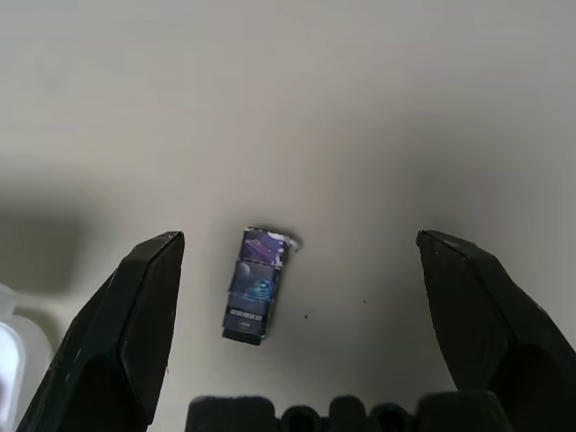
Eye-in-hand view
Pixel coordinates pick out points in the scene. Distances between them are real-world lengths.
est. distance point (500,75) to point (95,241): 18.7 cm
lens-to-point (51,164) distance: 17.9 cm
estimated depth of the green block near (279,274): can't see any green block
